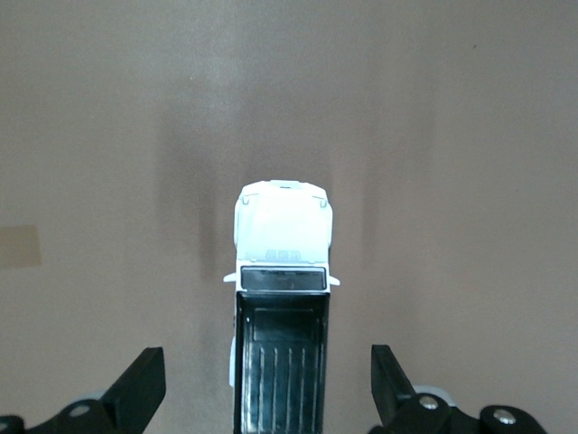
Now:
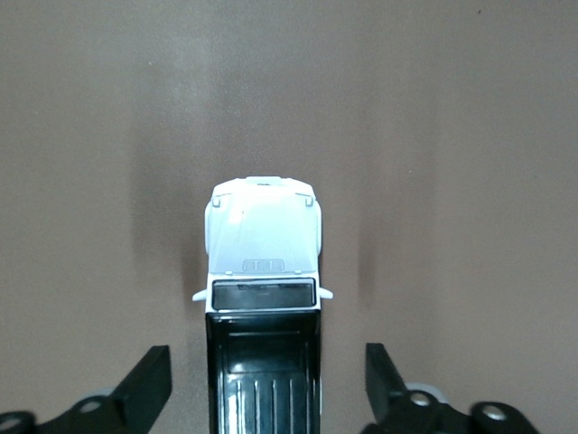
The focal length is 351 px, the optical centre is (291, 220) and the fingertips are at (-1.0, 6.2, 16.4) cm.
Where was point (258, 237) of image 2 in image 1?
[279, 231]
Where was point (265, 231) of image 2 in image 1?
[285, 226]
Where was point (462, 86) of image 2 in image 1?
[458, 109]
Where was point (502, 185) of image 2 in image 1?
[488, 195]
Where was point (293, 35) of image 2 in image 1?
[314, 60]
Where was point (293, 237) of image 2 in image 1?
[309, 233]
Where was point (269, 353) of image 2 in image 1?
[287, 326]
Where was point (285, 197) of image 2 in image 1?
[303, 199]
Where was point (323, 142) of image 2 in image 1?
[336, 152]
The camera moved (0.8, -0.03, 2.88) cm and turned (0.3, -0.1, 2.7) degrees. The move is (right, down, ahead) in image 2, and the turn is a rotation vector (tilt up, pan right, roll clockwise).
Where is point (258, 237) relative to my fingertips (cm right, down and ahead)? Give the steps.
Match in image 1: (279, 231)
Lens distortion: small
Without the rotation = (279, 231) rotated by (-0.3, 0.1, -2.7) degrees = (280, 233)
Disparity in x = 280 − 258 = 22 px
Pixels from centre = 280 − 291 = -11 px
Depth = (focal length × move right − pixels from centre × move ahead) ÷ disparity = (351 × 0.8 − (-11) × 2.88) ÷ 22 = (280.8 − (-31.68)) ÷ 22 = 312.48 ÷ 22 = 14.2 cm
Right of the camera = (x − centre x) × depth ÷ focal length = (258 − 291) × 14.2 ÷ 351 = -1.3 cm
Down from the camera = (y − centre y) × depth ÷ focal length = (237 − 220) × 14.2 ÷ 351 = 0.7 cm
Offset = (right, down, depth) − fingertips = (-1.3, 0.7, 14.2) − (-1.0, 6.2, 16.4) = (-0.3, -5.5, -2.2) cm
Between the fingers? no
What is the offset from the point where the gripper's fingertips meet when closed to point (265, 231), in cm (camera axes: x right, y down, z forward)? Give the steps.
Match in image 1: (285, 226)
Lens distortion: small
Without the rotation = (285, 226) rotated by (-0.3, 0.1, -2.7) degrees = (286, 228)
Disparity in x = 286 − 265 = 21 px
Pixels from centre = 286 − 291 = -5 px
Depth = (focal length × move right − pixels from centre × move ahead) ÷ disparity = (351 × 0.8 − (-5) × 2.88) ÷ 21 = (280.8 − (-14.4)) ÷ 21 = 295.2 ÷ 21 = 14.1 cm
Right of the camera = (x − centre x) × depth ÷ focal length = (265 − 291) × 14.1 ÷ 351 = -1.0 cm
Down from the camera = (y − centre y) × depth ÷ focal length = (231 − 220) × 14.1 ÷ 351 = 0.4 cm
Offset = (right, down, depth) − fingertips = (-1.0, 0.4, 14.1) − (-1.0, 6.2, 16.4) = (0.0, -5.8, -2.3) cm
Between the fingers? no
